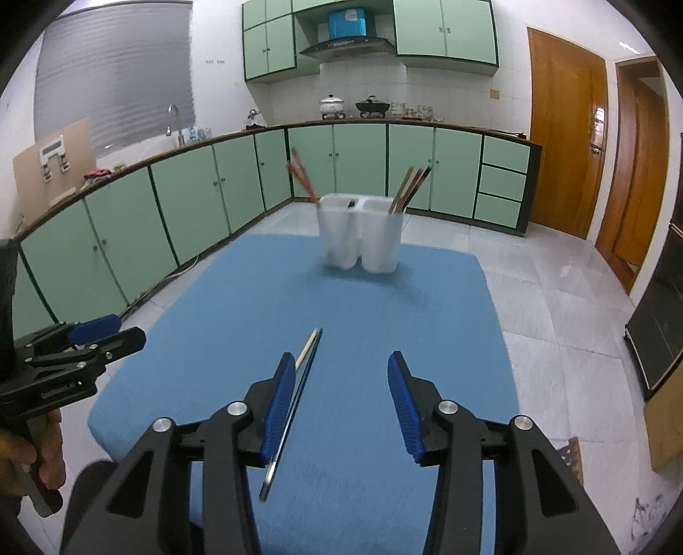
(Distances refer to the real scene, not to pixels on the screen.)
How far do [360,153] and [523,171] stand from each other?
132.1 centimetres

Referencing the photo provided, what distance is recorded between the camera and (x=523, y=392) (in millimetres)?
752

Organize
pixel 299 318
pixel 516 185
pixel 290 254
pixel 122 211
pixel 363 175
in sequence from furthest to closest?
pixel 363 175 → pixel 516 185 → pixel 122 211 → pixel 290 254 → pixel 299 318

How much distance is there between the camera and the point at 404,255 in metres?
0.532

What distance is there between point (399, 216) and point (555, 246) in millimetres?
2150

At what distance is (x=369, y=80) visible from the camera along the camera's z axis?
1936mm

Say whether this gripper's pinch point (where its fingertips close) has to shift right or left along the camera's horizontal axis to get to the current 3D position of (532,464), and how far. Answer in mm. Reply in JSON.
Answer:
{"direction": "right", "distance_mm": 49}

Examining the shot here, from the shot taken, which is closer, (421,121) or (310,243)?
(310,243)

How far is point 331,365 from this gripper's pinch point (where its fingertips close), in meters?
0.203

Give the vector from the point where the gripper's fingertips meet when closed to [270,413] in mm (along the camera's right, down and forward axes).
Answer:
(-24, 3, -53)

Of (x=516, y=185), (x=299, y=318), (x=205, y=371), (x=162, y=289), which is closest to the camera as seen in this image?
(x=205, y=371)

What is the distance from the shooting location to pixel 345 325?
1.242ft

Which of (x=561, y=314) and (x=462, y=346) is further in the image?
(x=561, y=314)

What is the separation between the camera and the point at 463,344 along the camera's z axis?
337 mm

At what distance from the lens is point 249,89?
205.3cm

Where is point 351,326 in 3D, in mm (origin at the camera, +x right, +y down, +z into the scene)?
(14, 51, 378)

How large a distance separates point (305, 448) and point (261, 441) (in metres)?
0.207

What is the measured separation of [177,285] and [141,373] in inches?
51.70

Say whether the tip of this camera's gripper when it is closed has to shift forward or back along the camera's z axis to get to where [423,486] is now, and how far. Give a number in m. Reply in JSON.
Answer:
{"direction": "forward", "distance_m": 0.064}

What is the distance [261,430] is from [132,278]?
63.44 inches

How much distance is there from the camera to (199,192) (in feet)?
4.771

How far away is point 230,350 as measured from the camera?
1.128 ft

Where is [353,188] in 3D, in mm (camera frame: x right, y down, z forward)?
(105, -891, 2175)

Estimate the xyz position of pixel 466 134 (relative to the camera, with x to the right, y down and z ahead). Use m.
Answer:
(0.914, -1.144, 1.508)

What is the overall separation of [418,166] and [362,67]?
127.8cm

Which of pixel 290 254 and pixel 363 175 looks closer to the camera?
pixel 290 254

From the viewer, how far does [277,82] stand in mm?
2221
